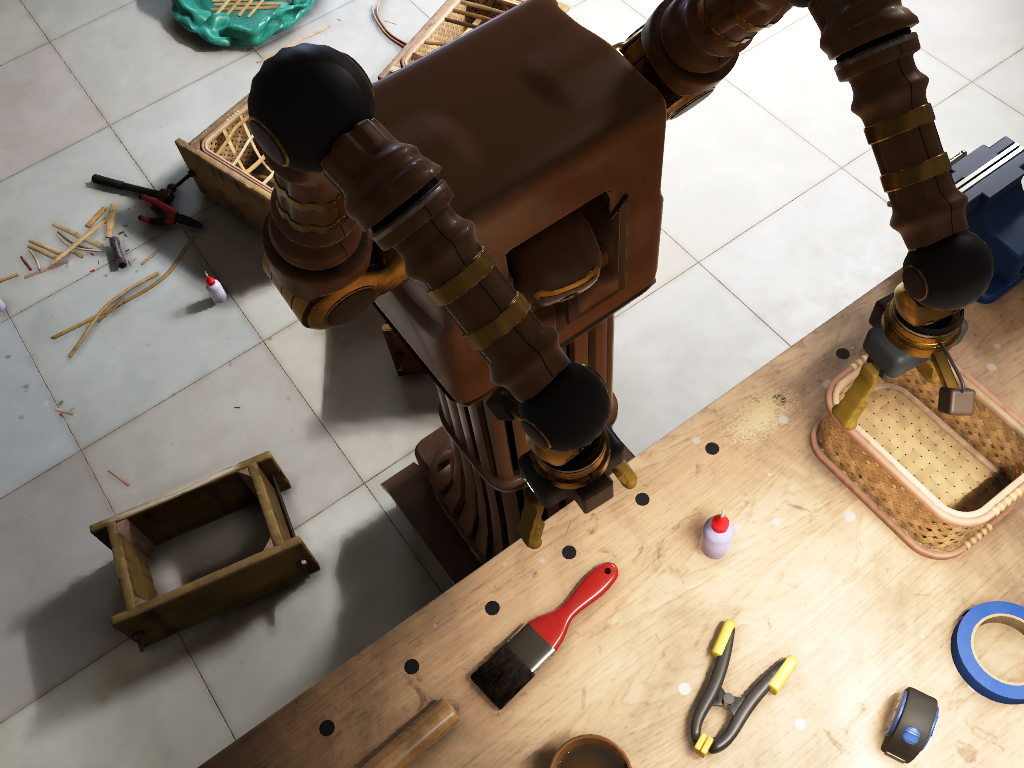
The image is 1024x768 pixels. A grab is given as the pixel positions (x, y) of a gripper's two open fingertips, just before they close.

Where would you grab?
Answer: [[698, 677], [762, 717]]

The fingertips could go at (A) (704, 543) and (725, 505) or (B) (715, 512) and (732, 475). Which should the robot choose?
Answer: A

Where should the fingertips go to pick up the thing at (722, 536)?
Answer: [[702, 513], [733, 541]]

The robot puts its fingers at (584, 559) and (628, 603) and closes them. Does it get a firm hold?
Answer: No

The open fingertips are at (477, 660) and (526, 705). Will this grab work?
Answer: No

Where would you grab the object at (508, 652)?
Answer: [[520, 615], [568, 660]]

